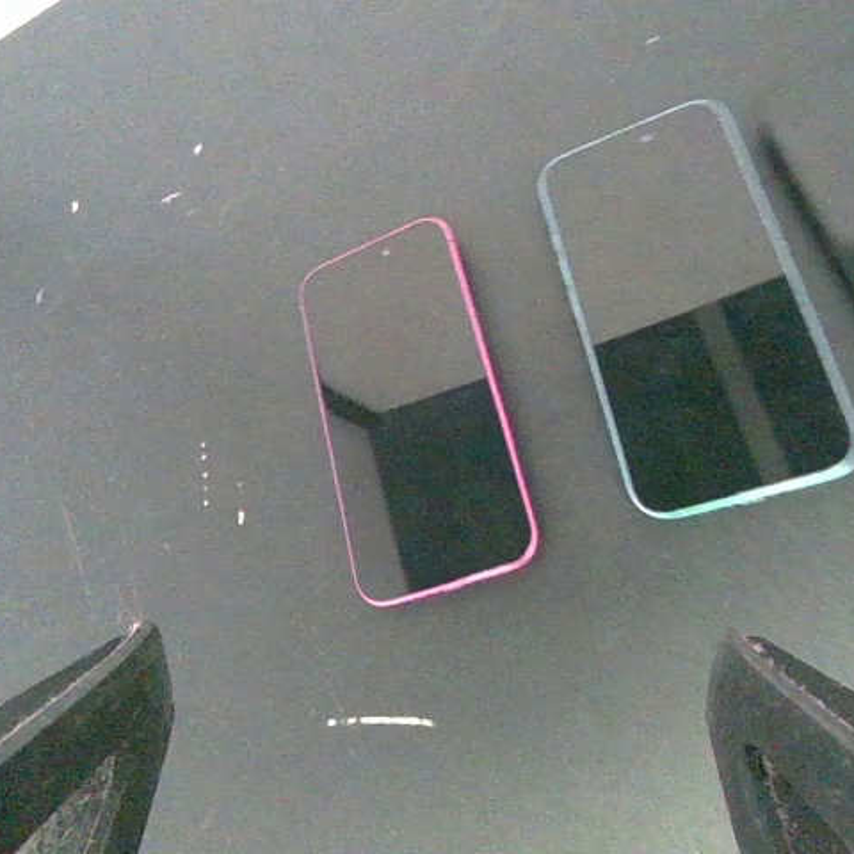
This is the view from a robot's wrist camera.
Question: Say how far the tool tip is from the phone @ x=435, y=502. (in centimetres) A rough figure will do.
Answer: About 16 cm.

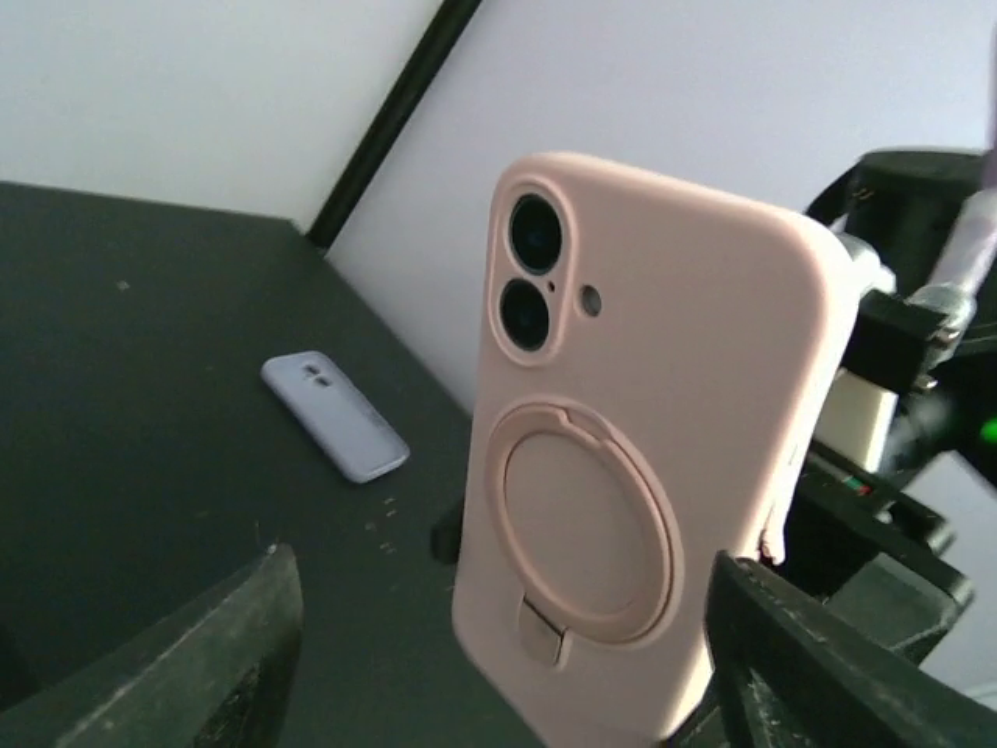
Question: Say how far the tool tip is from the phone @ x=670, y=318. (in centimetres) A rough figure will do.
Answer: About 5 cm.

